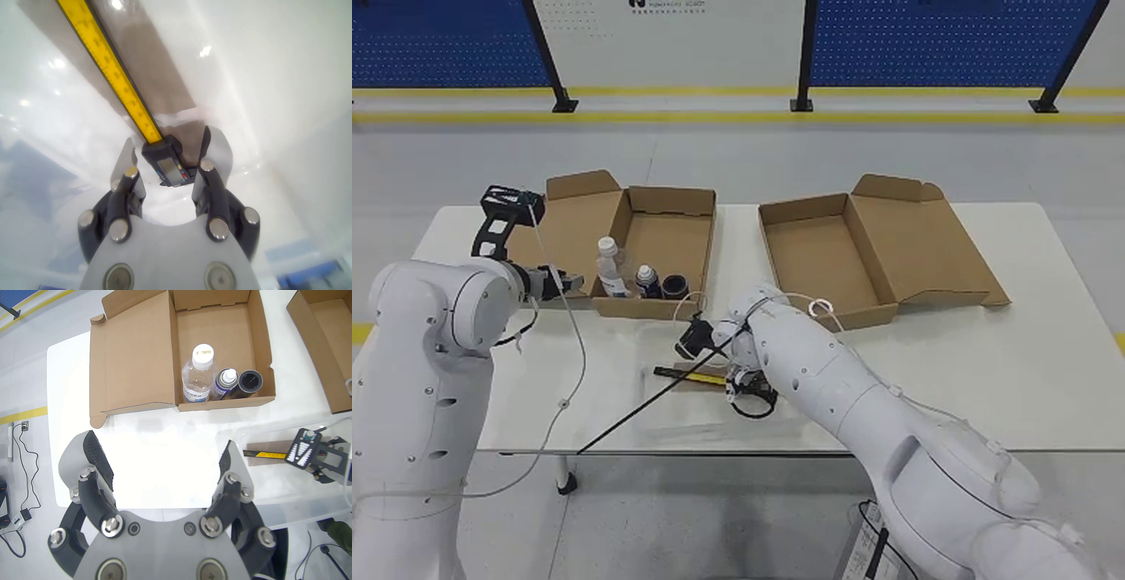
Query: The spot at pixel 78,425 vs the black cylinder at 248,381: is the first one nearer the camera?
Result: No.
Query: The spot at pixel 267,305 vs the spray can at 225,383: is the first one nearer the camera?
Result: No.
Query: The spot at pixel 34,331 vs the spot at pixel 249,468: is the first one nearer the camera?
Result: No.
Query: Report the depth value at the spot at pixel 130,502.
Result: 15.5 inches.
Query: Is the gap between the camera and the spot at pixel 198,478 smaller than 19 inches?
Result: Yes.
